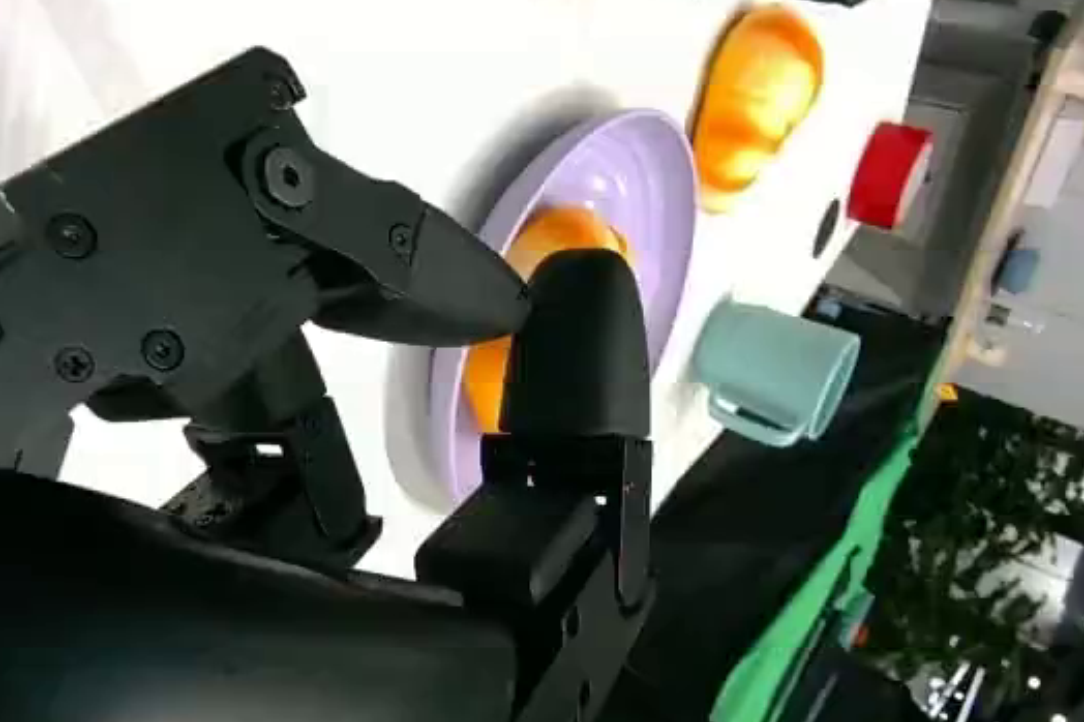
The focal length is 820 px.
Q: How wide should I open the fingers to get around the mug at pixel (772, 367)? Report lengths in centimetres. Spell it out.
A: Eleven centimetres.
